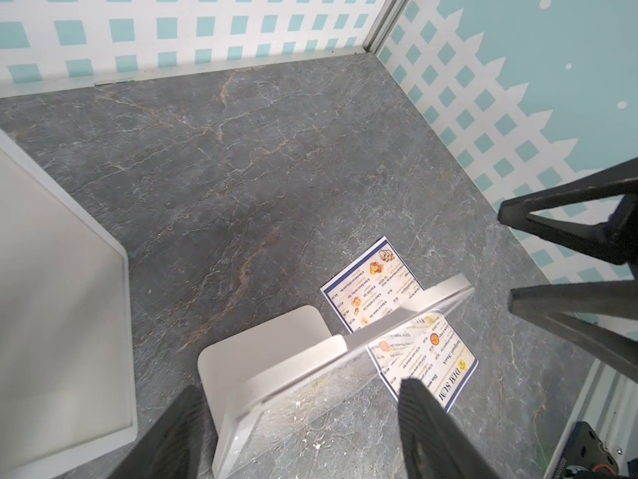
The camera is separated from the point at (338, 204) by 48.0 cm.
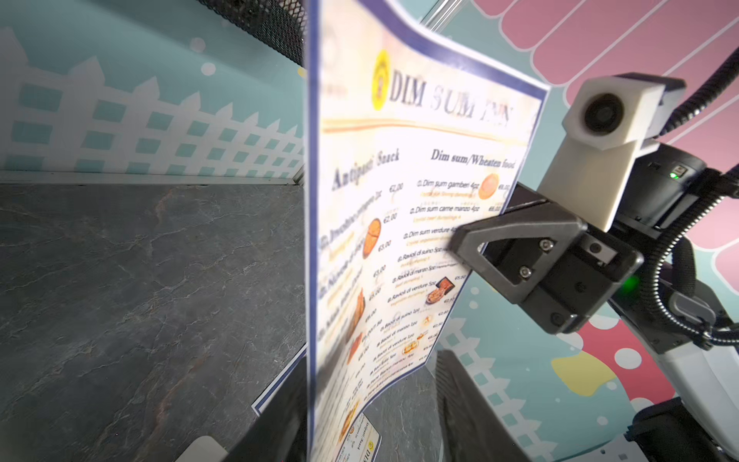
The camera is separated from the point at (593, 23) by 53.6 cm.
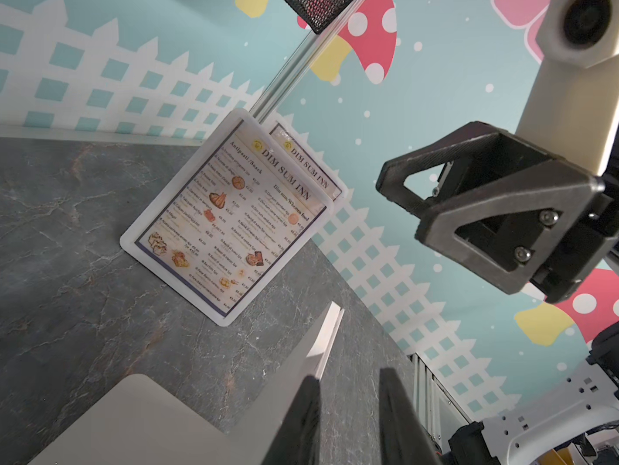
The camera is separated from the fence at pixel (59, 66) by 40.6 cm.
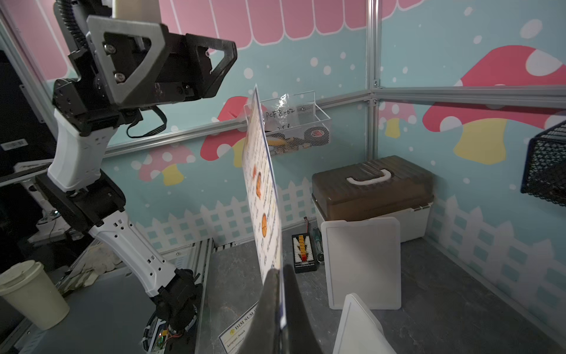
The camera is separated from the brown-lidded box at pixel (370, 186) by 56.6 cm.
